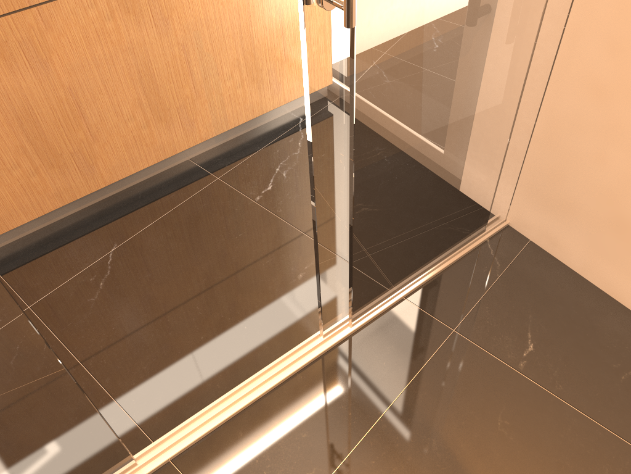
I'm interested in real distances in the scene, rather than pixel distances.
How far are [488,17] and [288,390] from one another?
1319mm

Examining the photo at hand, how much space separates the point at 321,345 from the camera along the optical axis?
200 cm

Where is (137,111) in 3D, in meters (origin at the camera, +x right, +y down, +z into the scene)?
(-0.77, -0.55, 2.38)

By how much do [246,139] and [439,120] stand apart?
1477mm

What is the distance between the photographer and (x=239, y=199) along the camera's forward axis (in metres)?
2.56

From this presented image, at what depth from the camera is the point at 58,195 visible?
7.81 feet

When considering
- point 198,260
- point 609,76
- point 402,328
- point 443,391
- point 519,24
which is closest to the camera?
point 519,24

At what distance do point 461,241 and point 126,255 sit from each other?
1409 mm

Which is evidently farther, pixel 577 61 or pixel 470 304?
pixel 470 304

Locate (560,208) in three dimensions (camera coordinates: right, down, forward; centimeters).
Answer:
(94, -11, 210)

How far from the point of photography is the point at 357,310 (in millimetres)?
1981

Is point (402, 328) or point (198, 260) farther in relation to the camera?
point (198, 260)

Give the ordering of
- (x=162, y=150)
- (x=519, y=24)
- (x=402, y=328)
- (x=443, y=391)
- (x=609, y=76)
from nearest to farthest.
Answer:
(x=519, y=24)
(x=609, y=76)
(x=443, y=391)
(x=402, y=328)
(x=162, y=150)

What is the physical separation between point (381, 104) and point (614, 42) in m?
0.80

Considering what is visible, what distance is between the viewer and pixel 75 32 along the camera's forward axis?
2.03 metres

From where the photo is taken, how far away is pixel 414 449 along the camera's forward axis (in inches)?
68.4

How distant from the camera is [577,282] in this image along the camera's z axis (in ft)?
7.06

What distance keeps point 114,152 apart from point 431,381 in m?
1.65

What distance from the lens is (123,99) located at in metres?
2.30

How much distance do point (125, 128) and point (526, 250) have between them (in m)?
1.79

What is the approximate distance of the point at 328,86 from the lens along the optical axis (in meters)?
1.27

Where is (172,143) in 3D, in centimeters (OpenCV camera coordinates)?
(-68, -44, 259)

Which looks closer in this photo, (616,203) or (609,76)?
(609,76)
